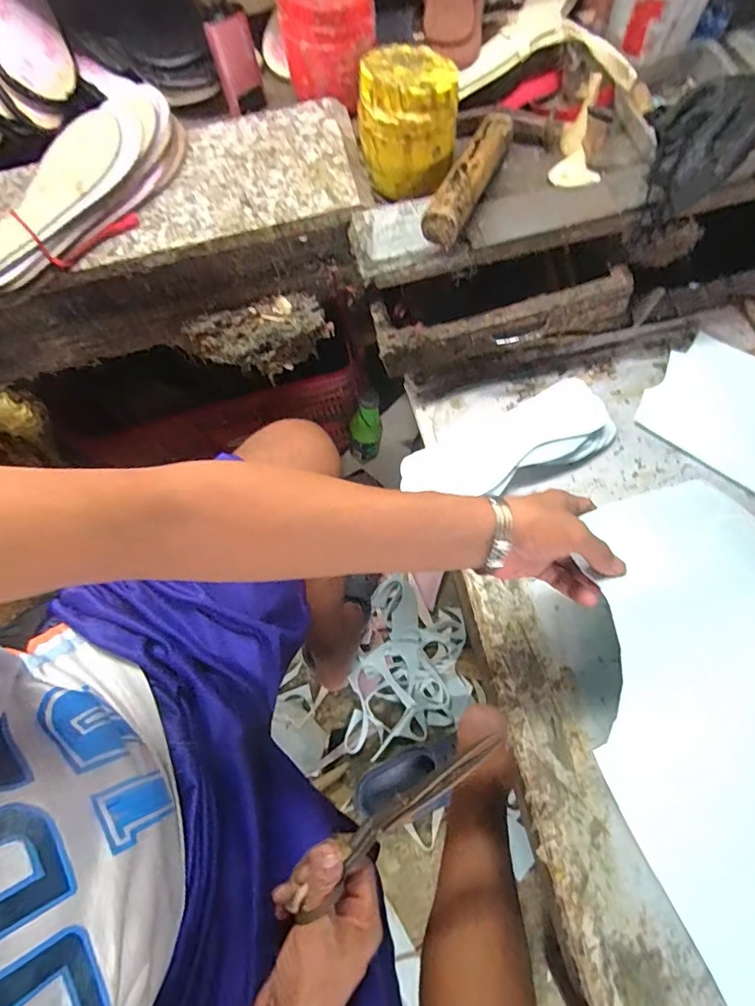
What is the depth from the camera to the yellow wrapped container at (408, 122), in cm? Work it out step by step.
Edges: (406, 43), (401, 200)
True span parallel to the image plane ≈ 15.7 cm
Span in the image = √((406 − 401)² + (200 − 43)²) = 157 px
Focal length ≈ 500 px
Depth = focal length × true span ÷ span in the image = 500 × 15.7 ÷ 157 = 50.0 cm
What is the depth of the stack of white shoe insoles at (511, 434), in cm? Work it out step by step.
Edges: (404, 491), (602, 400)
True span parallel to the image plane ≈ 26.0 cm
Span in the image = √((602 − 404)² + (491 − 400)²) = 218 px
Depth = focal length × true span ÷ span in the image = 500 × 26.0 ÷ 218 = 59.6 cm
